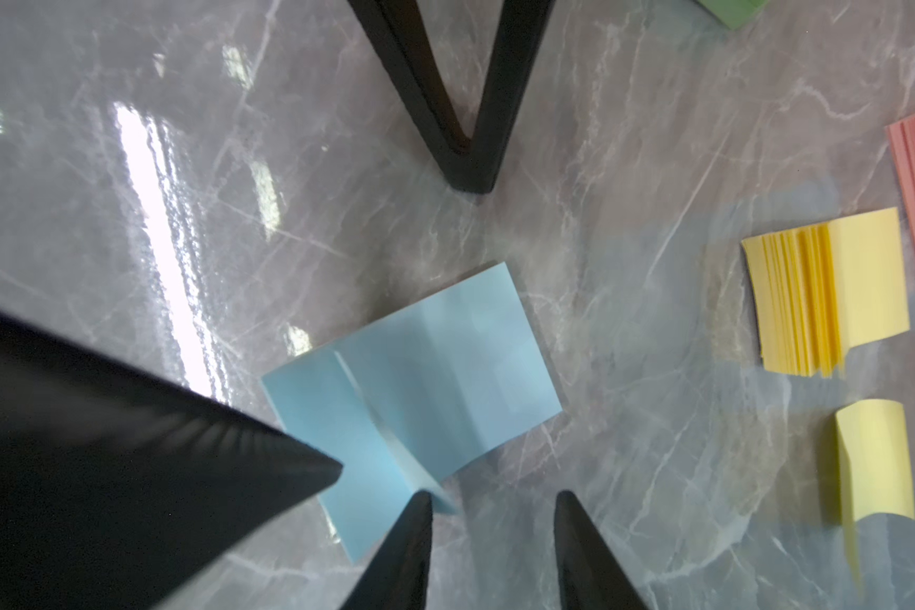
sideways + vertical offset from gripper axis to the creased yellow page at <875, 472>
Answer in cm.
right 17.5, down 4.9
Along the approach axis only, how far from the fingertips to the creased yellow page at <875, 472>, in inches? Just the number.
2.1
